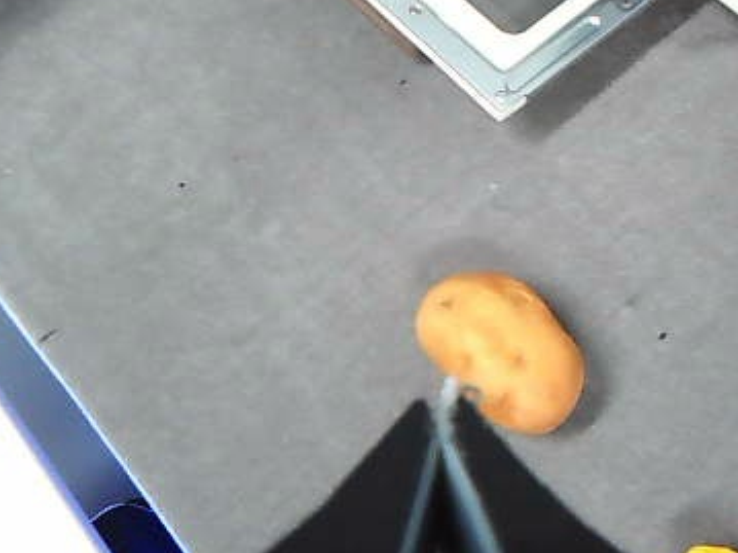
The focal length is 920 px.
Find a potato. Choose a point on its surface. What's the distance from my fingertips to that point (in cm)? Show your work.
Where the fingertips would meet: at (443, 420), depth ≈ 13.4 cm
Potato: at (484, 327), depth ≈ 44.1 cm
Ahead = object depth - fingertip depth = 44.1 - 13.4 = 30.7 cm
Right of the fingertips ≈ 1.9 cm
Down from the fingertips ≈ 1.5 cm
Distance = √(ahead² + right² + down²) = √(30.7² + 1.9² + 1.5²) = 30.8 cm
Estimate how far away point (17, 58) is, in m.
0.57
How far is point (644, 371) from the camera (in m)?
0.49
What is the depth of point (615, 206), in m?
0.53
